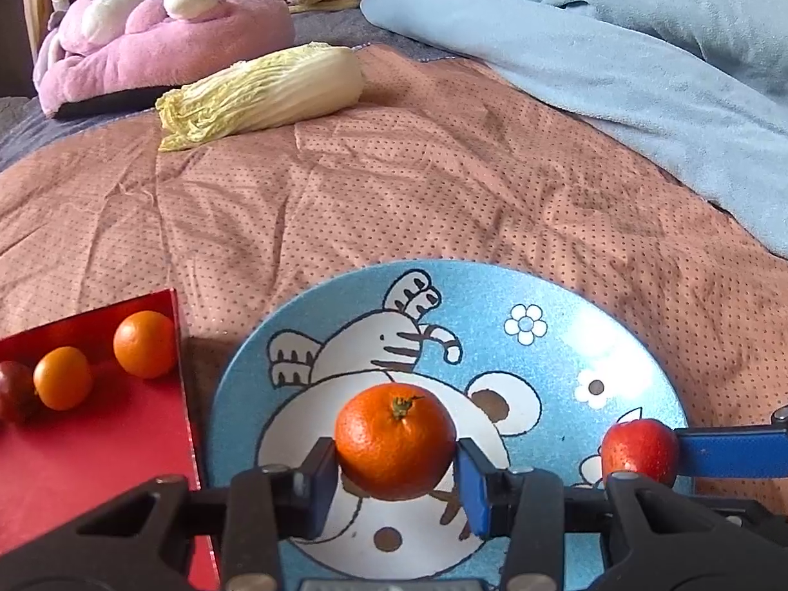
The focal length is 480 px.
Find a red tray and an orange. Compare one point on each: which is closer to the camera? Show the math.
Red tray: at (22, 481), depth ~ 17.2 cm
Orange: at (394, 431), depth ~ 14.2 cm
Depths: 14.2 < 17.2
Answer: orange
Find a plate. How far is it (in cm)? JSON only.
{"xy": [533, 373], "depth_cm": 23.9}
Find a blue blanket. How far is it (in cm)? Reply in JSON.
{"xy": [723, 73], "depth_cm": 36.2}
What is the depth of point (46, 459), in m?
0.183
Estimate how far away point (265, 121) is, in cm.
42.0
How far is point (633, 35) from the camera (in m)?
0.385
